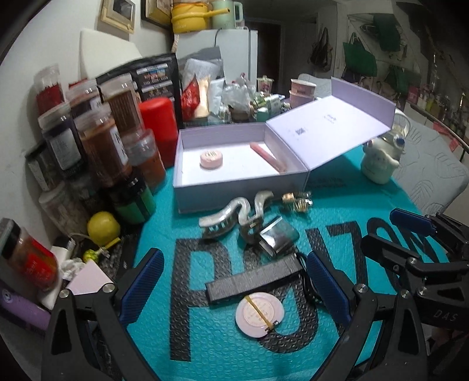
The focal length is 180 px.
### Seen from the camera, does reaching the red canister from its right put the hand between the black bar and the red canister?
yes

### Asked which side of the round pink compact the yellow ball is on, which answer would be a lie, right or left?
right

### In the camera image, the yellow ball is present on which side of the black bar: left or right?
left

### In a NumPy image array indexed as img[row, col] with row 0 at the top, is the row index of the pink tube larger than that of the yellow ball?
no

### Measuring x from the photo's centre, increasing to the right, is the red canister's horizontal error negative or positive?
negative

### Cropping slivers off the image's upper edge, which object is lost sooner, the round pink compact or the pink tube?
the pink tube

